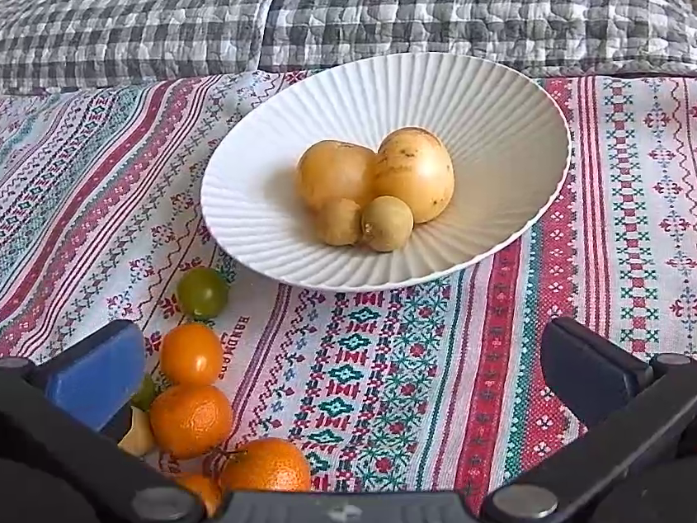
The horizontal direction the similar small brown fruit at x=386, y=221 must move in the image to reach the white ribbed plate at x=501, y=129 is right.
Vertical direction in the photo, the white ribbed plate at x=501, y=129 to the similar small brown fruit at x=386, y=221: down.
